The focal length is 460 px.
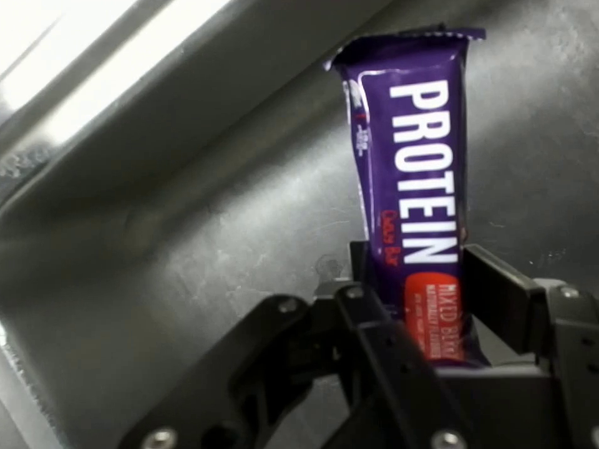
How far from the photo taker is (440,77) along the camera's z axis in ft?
0.410

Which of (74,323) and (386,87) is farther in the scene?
(74,323)

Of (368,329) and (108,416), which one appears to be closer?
(368,329)

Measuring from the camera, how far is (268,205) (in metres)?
0.319

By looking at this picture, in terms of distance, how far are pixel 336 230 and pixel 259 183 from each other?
6.2 cm

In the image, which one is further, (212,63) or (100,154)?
(100,154)

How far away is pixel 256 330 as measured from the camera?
11.1 cm

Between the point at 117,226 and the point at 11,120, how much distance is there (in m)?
0.116

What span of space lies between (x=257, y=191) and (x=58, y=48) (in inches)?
5.85

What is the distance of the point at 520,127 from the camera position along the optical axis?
0.847 feet

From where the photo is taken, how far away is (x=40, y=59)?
0.671ft

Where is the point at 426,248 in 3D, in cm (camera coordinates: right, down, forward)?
(4.0, 0.8, 14.0)

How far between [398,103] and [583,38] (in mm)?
181

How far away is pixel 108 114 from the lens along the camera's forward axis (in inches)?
8.11

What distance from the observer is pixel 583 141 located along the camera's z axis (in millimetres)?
248

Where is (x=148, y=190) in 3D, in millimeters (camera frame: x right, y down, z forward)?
(-101, -23, 314)

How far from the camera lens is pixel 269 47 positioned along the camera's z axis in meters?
0.220

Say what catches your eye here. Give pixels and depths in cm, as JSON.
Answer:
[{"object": "basin wall", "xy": [69, 249], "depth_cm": 27.9}, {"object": "purple wrapped protein bar", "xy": [418, 162], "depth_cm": 13.3}]
